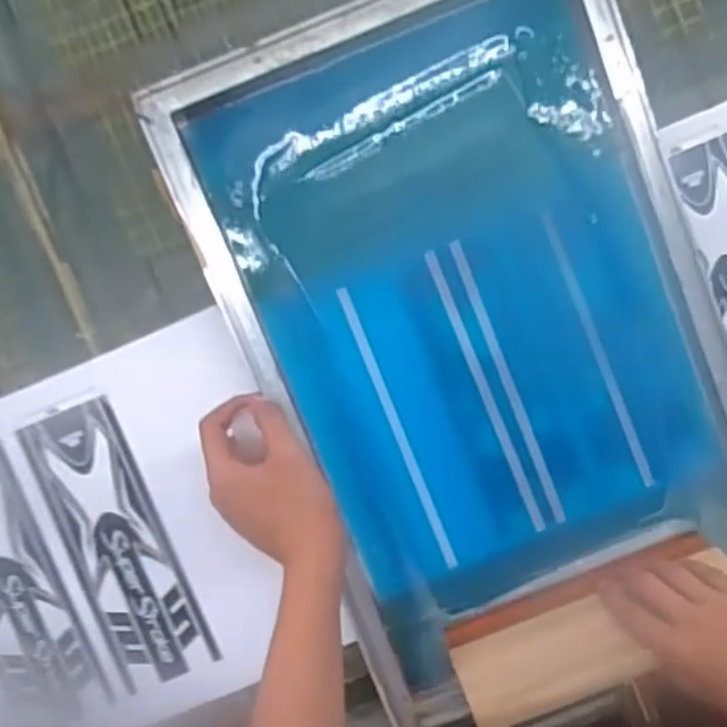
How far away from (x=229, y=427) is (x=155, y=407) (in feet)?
0.429

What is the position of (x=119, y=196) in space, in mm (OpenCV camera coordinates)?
(-229, -153, 741)

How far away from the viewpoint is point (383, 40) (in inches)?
26.51

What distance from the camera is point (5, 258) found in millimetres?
738

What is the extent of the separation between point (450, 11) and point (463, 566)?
1.590ft

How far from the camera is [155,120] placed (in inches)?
26.26

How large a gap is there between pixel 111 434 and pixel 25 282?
0.538 ft

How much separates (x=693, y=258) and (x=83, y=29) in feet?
1.957

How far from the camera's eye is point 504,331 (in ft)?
2.281

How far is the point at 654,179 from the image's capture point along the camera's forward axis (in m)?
0.663

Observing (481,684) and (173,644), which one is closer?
(481,684)

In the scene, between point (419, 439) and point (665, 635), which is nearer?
point (665, 635)

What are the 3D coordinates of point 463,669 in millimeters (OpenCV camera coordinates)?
(85, 261, 618)

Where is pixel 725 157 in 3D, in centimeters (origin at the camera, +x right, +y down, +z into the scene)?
(33.5, -18.7, 71.6)

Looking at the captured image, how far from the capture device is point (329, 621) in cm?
52.7

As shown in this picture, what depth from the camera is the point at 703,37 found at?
0.723 metres

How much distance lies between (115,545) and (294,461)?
255 millimetres

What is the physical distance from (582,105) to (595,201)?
0.082 meters

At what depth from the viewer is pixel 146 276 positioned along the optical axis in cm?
73.5

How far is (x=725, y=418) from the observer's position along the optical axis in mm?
673

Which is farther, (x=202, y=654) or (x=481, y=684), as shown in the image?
(x=202, y=654)
